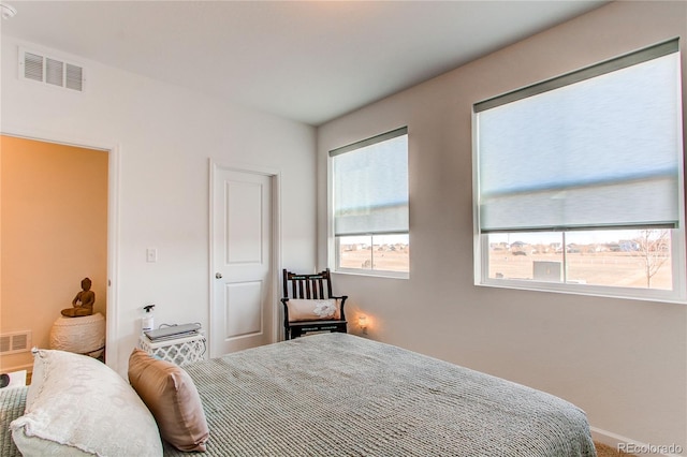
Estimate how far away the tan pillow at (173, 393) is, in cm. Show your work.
Edge pixels: (141, 349), (202, 452)
Real size: about 36.4 cm
Size in pixels = sqrt((202 - 141)^2 + (452 - 349)^2) = 120 px
Focal length: about 340 px
Depth = focal length * real size / size in pixels = 340 * 36.4 / 120 = 103.1 cm
